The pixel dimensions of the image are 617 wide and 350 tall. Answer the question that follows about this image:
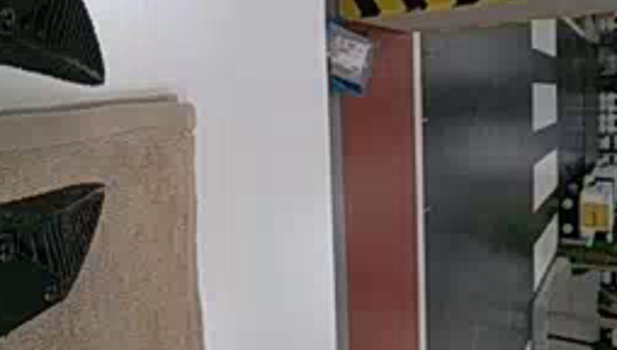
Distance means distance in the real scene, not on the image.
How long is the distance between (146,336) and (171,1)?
0.20 m

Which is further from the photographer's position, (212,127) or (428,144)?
(428,144)

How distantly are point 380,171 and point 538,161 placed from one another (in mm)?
4479

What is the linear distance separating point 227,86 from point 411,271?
9.122ft

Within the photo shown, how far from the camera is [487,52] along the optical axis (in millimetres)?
4273

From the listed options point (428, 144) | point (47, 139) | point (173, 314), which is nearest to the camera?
point (47, 139)

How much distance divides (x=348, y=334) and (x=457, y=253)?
1615 millimetres

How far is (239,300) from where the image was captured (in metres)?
0.38

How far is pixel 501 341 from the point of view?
16.063 feet

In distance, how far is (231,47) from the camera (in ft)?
1.19

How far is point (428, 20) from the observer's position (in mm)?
2310

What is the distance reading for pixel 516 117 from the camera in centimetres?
528.8

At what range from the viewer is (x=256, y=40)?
15.02 inches

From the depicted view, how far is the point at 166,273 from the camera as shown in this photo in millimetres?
308

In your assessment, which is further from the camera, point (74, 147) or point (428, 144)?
point (428, 144)

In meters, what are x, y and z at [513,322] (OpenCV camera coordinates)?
(2.002, 1.431, 5.359)

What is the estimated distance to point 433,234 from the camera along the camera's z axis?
3310mm

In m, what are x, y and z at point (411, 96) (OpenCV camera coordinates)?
(0.565, -0.438, 2.906)

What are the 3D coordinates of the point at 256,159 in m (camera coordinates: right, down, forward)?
(-0.039, -0.012, 0.390)

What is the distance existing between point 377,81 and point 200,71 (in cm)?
226.0

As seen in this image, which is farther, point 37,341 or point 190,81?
point 190,81

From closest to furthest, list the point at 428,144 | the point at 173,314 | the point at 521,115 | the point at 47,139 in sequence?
the point at 47,139
the point at 173,314
the point at 428,144
the point at 521,115

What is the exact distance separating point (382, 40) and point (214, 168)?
2314 mm
